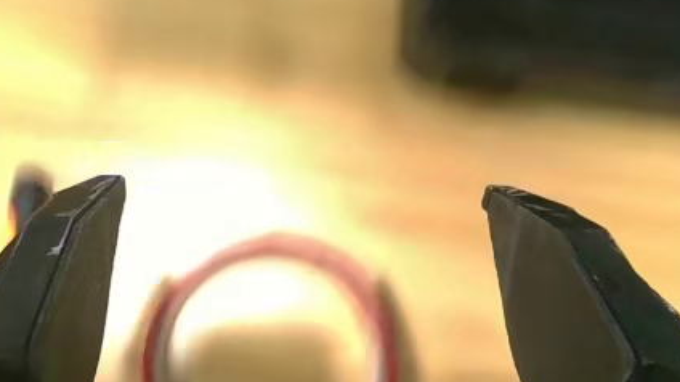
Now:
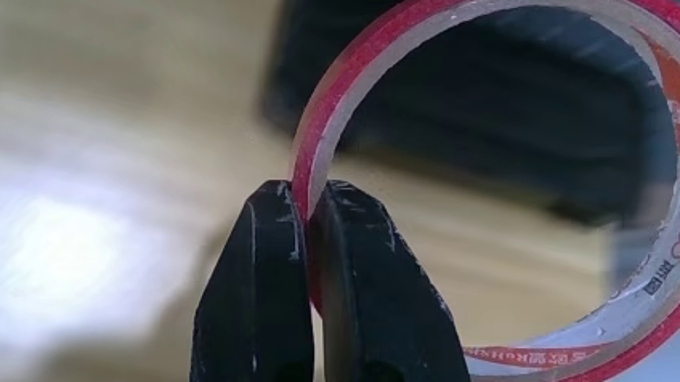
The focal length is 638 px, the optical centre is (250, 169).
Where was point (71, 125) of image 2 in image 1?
[197, 105]
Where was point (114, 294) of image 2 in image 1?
[268, 282]
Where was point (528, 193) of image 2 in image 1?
out of view
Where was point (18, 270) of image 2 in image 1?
[163, 266]
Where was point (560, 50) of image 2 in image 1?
out of view
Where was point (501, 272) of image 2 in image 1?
out of view
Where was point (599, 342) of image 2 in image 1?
out of view
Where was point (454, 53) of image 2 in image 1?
out of view
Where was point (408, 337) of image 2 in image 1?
on the gripper
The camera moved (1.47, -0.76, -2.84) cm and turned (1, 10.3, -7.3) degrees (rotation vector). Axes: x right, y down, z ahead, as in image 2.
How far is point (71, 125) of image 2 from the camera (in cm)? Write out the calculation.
Same point in image 1: (197, 105)
Lens distortion: small
With the camera's turn undone = (197, 105) rotated by (-1, -10.3, 7.3) degrees = (87, 101)
Disparity in y = 101 − 125 = -24 px
Pixels from centre = 101 − 169 = -68 px
Depth = (focal length × move down − pixels from centre × move ahead) / disparity = (638 × (-0.76) − (-68) × (-2.84)) / (-24) = (-484.88 − 193.12) / (-24) = -678 / (-24) = 28.2 cm
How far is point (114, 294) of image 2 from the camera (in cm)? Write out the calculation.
Same point in image 1: (268, 282)
Lens distortion: small
With the camera's turn undone = (268, 282) rotated by (-1, -10.3, 7.3) degrees = (137, 289)
Disparity in x = 137 − 114 = 23 px
Pixels from centre = 137 − 250 = -113 px
Depth = (focal length × move right − pixels from centre × move ahead) / disparity = (638 × 1.47 − (-113) × (-2.84)) / 23 = (937.86 − 320.92) / 23 = 616.94 / 23 = 26.8 cm
